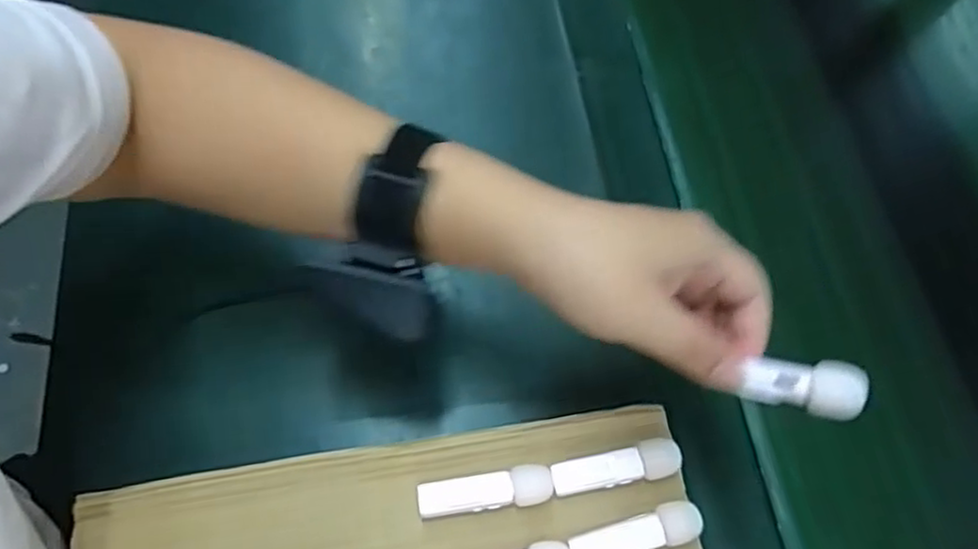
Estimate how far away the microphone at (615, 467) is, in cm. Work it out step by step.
Edges: (552, 481), (680, 454)
Actual span across the view ≈ 6.6 cm
Span in the image = √((680 - 552)² + (481 - 454)²) = 131 px
Focal length ≈ 700 px
Depth = focal length × actual span / span in the image = 700 × 6.6 / 131 = 35.3 cm
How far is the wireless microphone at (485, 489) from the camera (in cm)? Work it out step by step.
Edges: (417, 502), (553, 482)
Actual span across the view ≈ 6.8 cm
Span in the image = √((553 - 417)² + (502 - 482)²) = 137 px
Depth = focal length × actual span / span in the image = 700 × 6.8 / 137 = 34.7 cm
